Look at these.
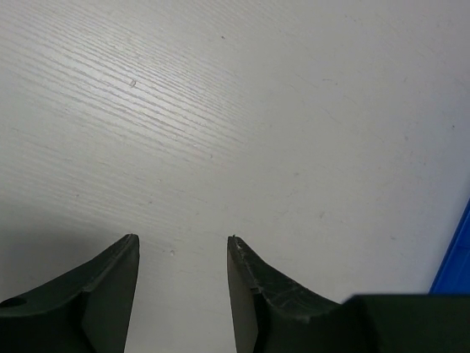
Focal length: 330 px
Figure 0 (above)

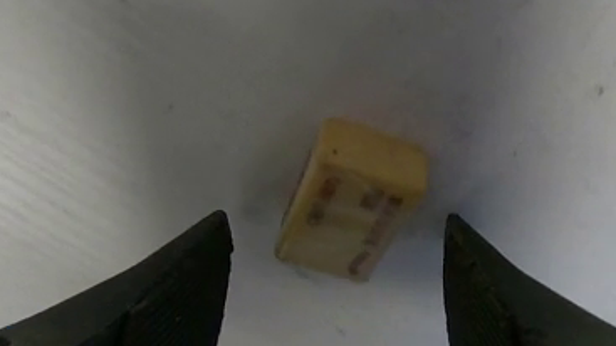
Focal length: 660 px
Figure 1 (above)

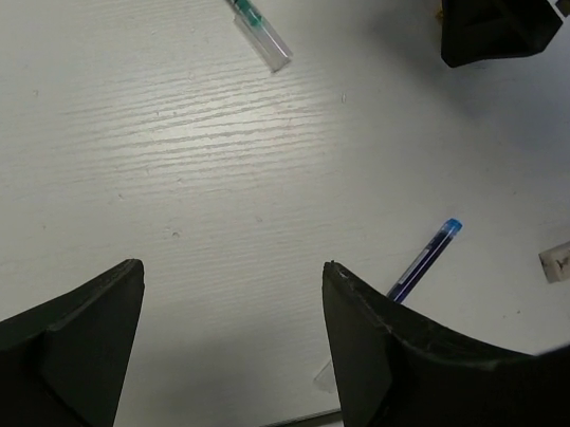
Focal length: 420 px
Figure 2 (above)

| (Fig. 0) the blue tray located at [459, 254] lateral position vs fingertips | right 307 millimetres |
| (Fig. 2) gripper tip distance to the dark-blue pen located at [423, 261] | 176 millimetres |
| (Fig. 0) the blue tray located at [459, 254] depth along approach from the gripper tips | 114 millimetres |
